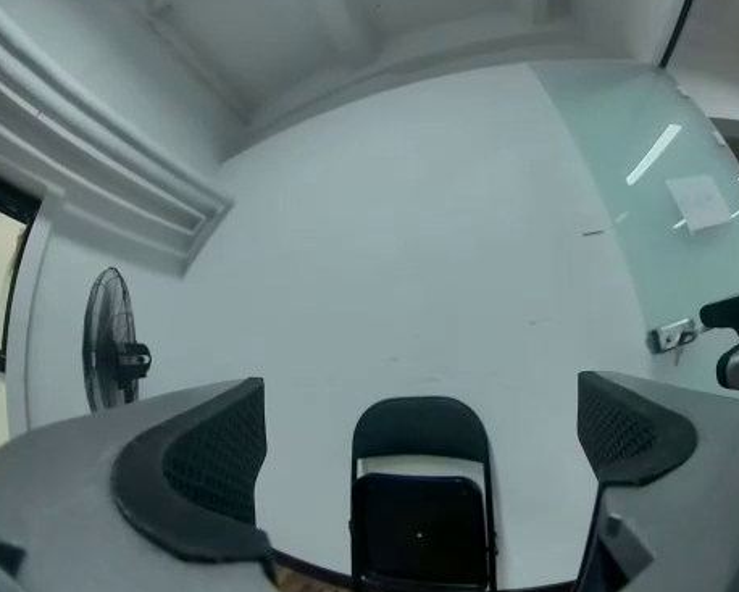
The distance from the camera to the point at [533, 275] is 69.1 centimetres.
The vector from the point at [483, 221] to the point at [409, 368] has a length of 59.7 centimetres.
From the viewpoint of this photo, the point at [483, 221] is 79.7 centimetres away.
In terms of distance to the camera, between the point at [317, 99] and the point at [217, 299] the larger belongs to the point at [317, 99].
